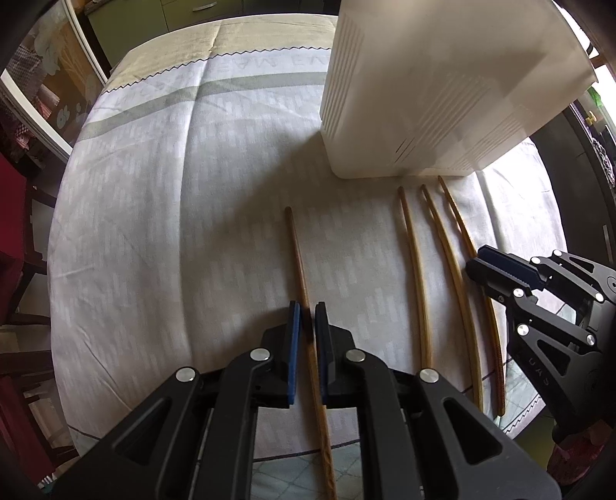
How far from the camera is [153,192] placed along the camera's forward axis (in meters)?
0.135

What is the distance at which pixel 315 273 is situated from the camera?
0.444 ft

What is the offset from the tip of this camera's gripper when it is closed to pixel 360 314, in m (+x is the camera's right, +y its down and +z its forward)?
(0.032, 0.001, 0.002)

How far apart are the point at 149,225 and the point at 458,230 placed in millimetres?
218

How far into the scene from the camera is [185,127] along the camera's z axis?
14.8 centimetres

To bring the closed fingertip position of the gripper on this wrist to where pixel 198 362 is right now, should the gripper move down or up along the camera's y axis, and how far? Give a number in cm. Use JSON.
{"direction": "down", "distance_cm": 2.9}

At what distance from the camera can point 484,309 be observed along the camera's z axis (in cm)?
14.1

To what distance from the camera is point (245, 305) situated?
0.127 metres

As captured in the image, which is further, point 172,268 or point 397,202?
point 397,202

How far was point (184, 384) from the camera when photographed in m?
0.059

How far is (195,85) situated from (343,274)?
0.207 metres

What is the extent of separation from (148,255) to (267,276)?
0.079 metres

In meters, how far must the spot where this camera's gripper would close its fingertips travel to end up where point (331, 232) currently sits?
0.051

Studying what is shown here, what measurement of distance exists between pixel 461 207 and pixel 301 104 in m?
0.152

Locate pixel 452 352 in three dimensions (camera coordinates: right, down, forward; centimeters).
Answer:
(10.3, 7.1, 13.3)

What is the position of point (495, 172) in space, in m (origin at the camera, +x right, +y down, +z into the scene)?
(0.193, -0.082, 0.173)

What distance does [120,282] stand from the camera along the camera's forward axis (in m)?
0.120

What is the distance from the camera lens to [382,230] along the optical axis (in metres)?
0.145

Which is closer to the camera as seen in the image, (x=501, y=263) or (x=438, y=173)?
(x=501, y=263)

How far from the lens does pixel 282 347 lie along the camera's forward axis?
0.284 ft

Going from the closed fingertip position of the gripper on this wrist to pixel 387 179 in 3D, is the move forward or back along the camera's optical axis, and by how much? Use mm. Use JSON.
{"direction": "forward", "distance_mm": 23}

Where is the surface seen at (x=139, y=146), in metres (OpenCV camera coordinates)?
(-0.133, -0.085, 0.141)

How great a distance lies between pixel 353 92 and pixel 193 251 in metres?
0.120

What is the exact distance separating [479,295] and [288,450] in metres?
0.173

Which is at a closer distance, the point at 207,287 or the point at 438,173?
the point at 207,287
